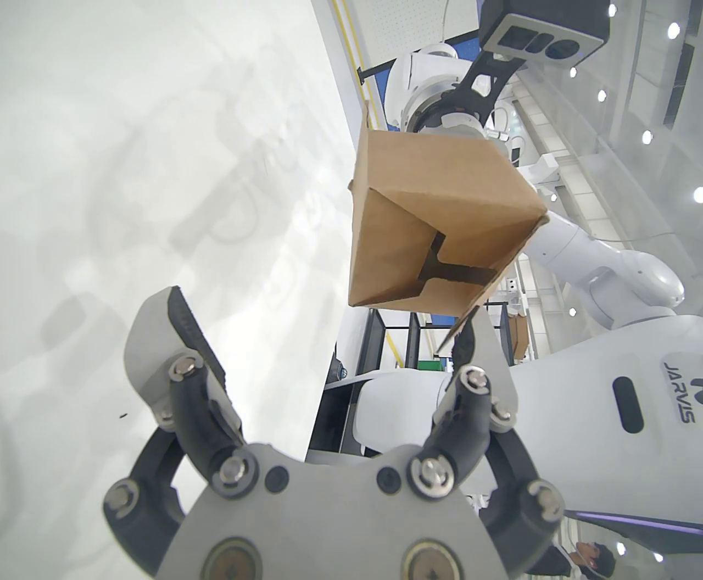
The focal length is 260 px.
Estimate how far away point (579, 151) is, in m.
4.18
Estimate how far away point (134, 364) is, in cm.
7.8
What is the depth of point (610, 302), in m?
0.43
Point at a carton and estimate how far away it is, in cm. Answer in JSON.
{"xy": [434, 219], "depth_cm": 12.0}
